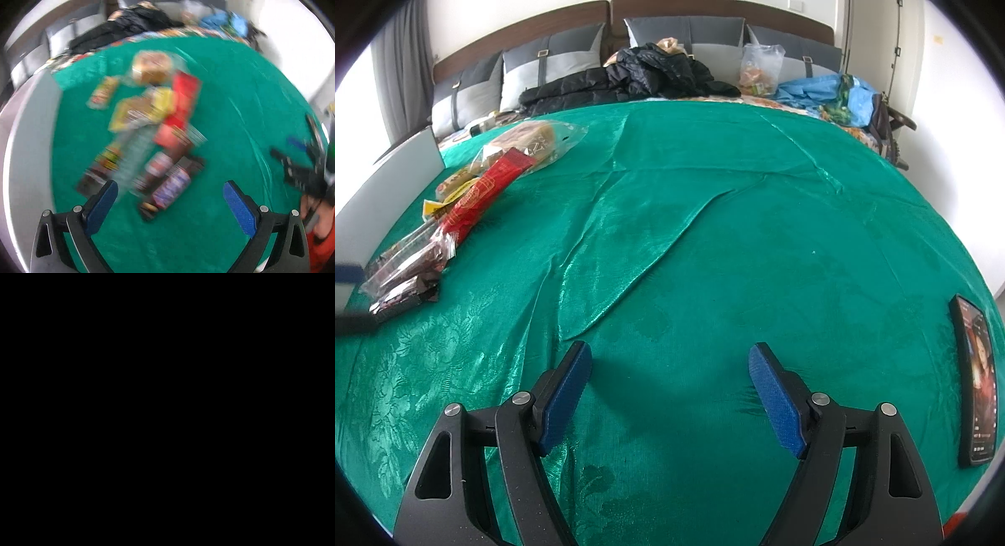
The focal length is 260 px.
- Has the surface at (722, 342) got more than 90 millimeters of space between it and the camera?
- yes
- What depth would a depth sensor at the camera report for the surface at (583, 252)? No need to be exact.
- 165 millimeters
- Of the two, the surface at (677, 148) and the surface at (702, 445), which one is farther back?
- the surface at (677, 148)
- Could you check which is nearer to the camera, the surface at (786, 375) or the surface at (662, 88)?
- the surface at (786, 375)
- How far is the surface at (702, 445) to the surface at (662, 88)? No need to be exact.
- 986 millimeters
